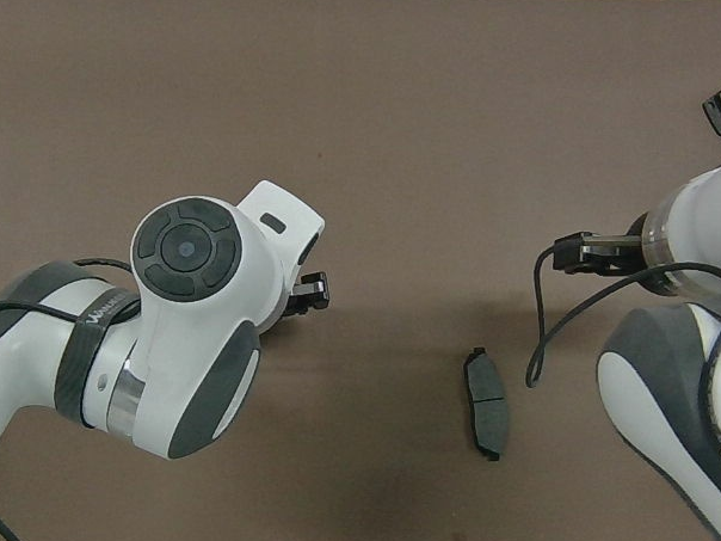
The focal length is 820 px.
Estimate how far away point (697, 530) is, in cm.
85.2
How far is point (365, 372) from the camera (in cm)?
87.1
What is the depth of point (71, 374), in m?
0.548
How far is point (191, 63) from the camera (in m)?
0.922
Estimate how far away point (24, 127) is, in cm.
89.9
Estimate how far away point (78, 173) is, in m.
0.896
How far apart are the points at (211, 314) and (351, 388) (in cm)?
36.6
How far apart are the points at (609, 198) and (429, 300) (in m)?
0.229
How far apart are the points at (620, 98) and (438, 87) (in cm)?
20.5
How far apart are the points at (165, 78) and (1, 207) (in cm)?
23.0
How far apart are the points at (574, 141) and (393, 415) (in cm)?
36.3
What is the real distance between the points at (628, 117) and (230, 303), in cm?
59.0
